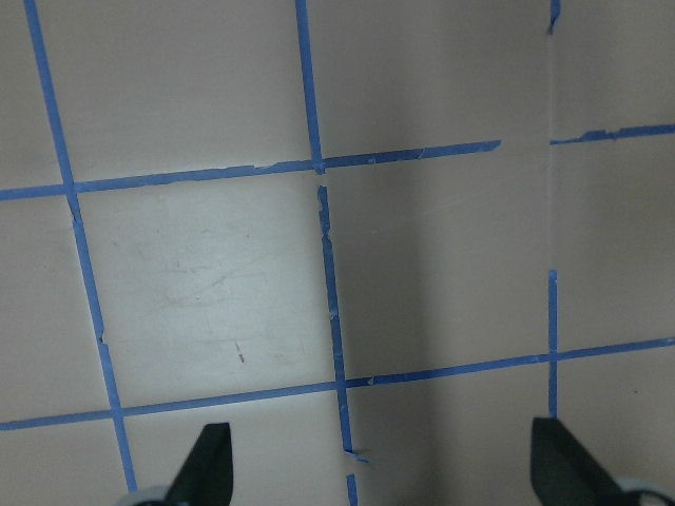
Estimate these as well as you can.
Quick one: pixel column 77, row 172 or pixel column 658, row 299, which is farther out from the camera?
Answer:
pixel column 658, row 299
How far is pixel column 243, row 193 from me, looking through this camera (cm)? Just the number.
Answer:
48.4
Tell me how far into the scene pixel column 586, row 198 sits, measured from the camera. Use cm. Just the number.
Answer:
51.5
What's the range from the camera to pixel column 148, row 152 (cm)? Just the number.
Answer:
46.8
